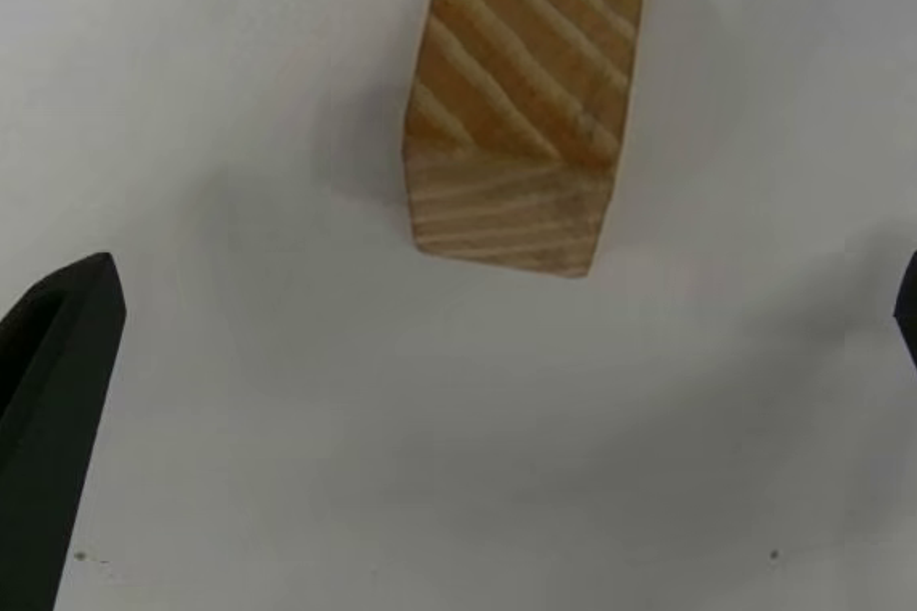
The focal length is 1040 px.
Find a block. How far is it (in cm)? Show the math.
Pixel: (522, 77)
Endpoints: (417, 67), (628, 100)
Apparent size = sqrt((628 - 417)^2 + (100 - 67)^2) = 214 px
Physical size ≈ 2.5 cm
Depth = focal length * physical size / apparent size = 1040 * 2.5 / 214 = 12.1 cm
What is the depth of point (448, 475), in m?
0.170
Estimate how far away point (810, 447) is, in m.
0.158
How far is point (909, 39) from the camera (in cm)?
13.0
